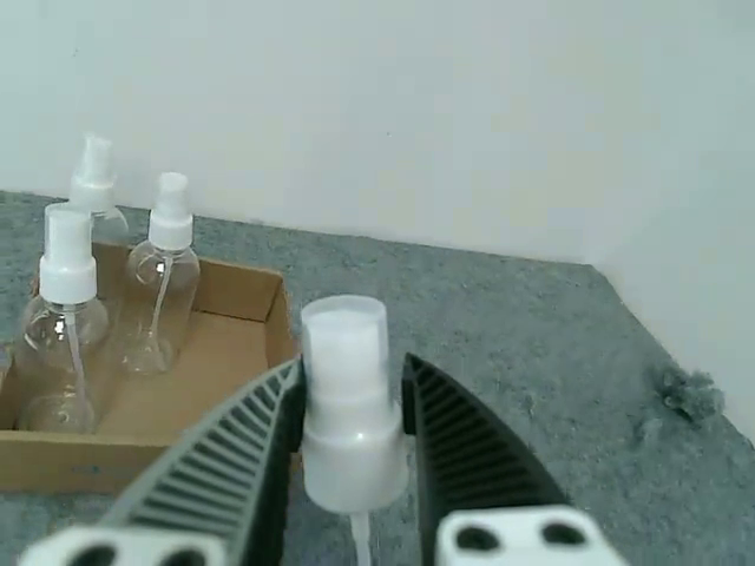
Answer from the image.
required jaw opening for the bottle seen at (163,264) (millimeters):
44
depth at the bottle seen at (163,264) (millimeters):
329
